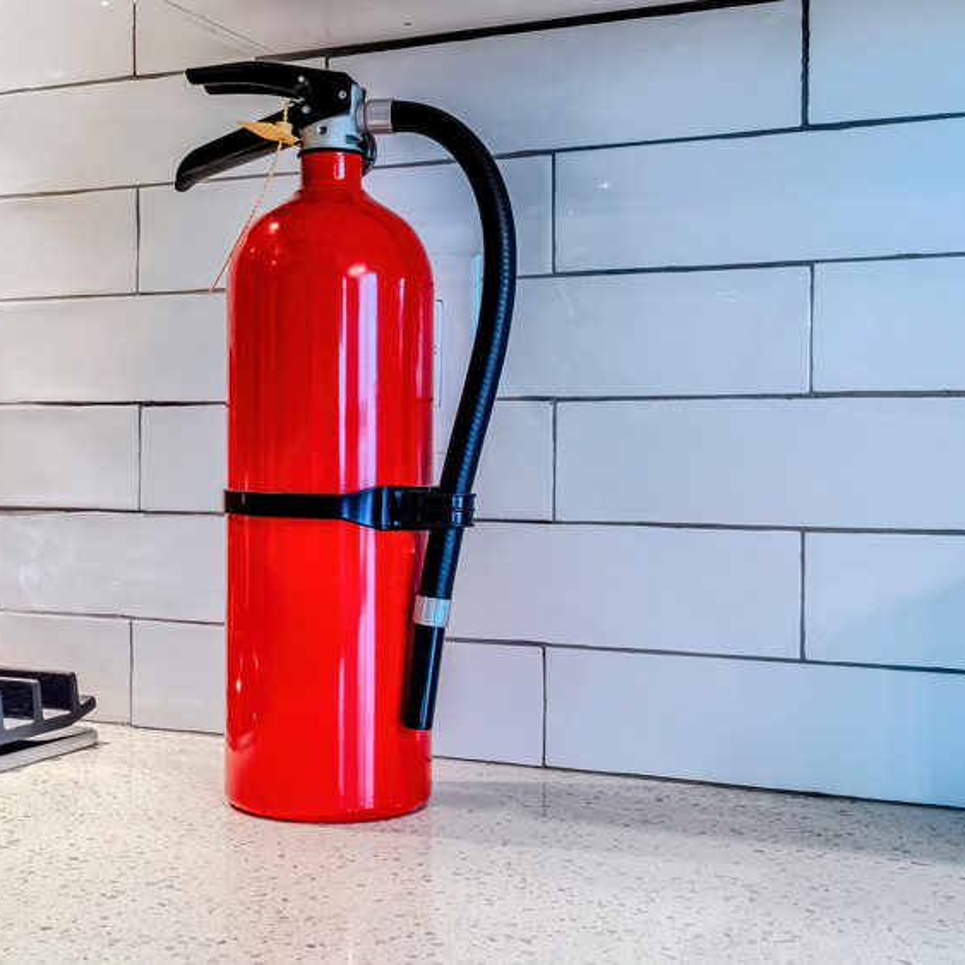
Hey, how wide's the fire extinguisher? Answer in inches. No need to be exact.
5 in.
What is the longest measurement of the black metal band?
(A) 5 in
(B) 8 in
A
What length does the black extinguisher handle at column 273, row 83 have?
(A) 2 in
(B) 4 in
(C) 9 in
B
